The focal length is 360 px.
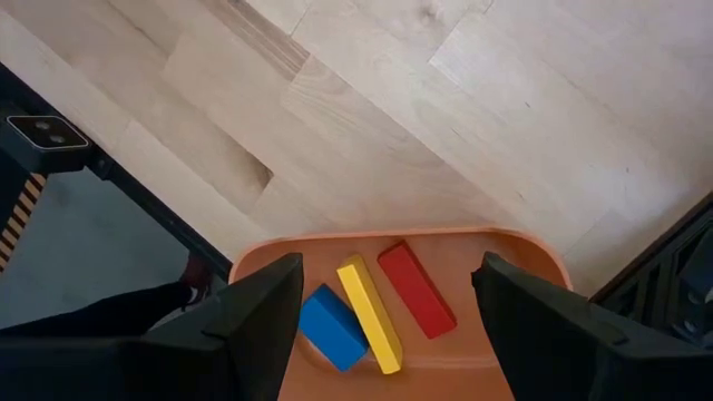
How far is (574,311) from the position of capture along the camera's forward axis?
0.069 metres

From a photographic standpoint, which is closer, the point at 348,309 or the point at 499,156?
the point at 499,156

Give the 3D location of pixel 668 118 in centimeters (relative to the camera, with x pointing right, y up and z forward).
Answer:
(20.5, 5.6, 23.6)

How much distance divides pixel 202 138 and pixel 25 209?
1690mm

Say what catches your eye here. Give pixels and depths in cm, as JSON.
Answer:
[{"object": "orange tray", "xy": [466, 254], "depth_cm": 27.8}]

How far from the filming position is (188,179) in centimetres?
32.0

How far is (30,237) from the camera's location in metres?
1.484

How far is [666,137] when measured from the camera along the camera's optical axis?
0.238m

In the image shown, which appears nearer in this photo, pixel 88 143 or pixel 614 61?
pixel 614 61

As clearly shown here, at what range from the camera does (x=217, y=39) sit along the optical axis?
0.291 metres

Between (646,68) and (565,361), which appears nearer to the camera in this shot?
(565,361)

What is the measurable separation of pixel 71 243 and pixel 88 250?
84 mm

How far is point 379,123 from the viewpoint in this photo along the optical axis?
276 millimetres

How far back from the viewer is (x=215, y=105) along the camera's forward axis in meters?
0.302

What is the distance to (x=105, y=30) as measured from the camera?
1.020 feet

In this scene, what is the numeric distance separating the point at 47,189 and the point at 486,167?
1769 mm

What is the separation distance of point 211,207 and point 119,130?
0.366 feet

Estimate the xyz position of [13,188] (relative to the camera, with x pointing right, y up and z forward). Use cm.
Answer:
(-138.3, 5.7, 143.3)
